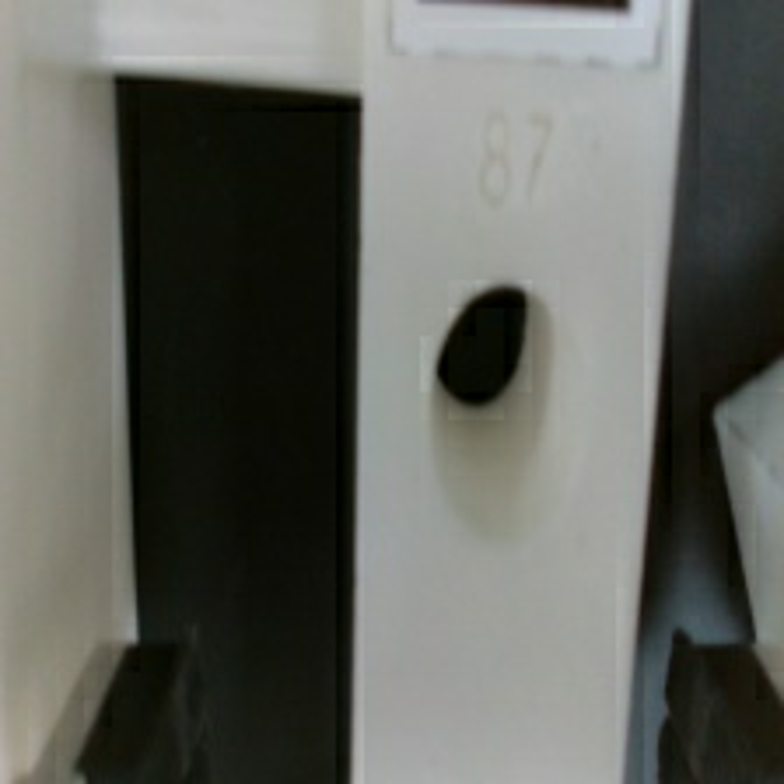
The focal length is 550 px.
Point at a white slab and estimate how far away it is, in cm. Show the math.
Pixel: (502, 547)
Opposite edges: (363, 391), (654, 395)
Size in the image = √((654 − 363)² + (395 − 391)²) = 291 px
Actual size ≈ 3.0 cm
Distance from the camera = focal length × actual size / size in the image = 550 × 3.0 / 291 = 5.7 cm
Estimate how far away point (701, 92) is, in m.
0.08
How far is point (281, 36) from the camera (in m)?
0.06
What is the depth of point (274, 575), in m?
0.09
